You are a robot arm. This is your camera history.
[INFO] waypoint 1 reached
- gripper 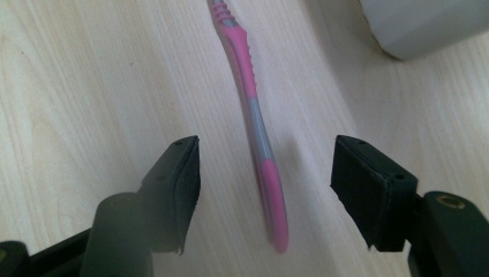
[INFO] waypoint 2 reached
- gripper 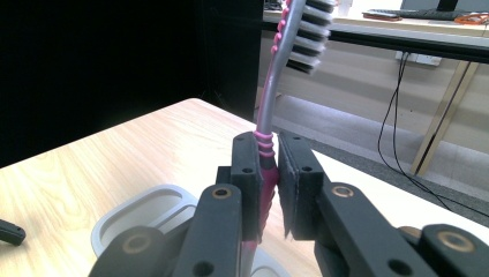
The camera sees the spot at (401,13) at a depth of 127 cm.
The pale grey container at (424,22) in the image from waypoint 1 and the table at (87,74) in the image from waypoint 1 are 16 cm apart.
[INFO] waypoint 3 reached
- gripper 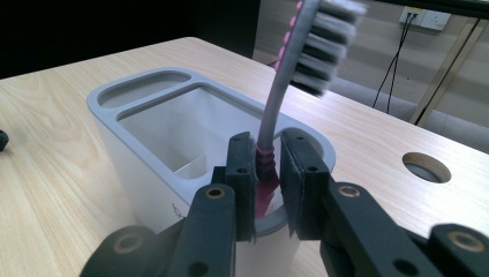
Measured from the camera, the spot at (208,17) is 115 cm away.
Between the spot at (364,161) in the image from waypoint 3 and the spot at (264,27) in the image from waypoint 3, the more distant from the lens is the spot at (264,27) in the image from waypoint 3.
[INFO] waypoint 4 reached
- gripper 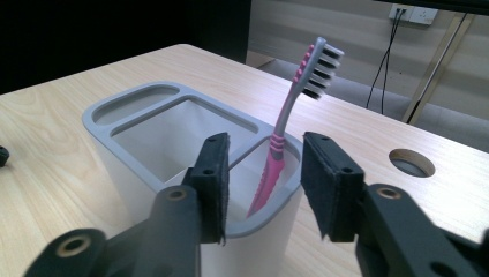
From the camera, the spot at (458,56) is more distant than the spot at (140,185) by 92 cm.
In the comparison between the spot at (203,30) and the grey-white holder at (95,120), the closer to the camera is the grey-white holder at (95,120).
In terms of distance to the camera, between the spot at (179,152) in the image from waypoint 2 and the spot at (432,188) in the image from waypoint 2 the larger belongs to the spot at (432,188) in the image from waypoint 2.
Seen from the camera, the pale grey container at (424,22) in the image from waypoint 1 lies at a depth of 11 cm.
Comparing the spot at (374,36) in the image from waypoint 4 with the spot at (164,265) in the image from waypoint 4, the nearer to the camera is the spot at (164,265) in the image from waypoint 4.
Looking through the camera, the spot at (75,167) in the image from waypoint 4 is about 29 cm away.
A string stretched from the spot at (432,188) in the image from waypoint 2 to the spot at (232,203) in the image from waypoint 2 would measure 160 cm.
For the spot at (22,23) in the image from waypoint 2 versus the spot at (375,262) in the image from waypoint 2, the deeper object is the spot at (22,23) in the image from waypoint 2.
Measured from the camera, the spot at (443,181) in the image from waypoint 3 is 28 cm away.
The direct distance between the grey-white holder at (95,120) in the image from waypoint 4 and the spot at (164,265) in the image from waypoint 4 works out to 16 cm.
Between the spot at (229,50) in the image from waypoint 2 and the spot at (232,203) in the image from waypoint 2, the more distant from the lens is the spot at (229,50) in the image from waypoint 2.
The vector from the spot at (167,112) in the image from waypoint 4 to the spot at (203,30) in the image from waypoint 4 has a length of 112 cm.
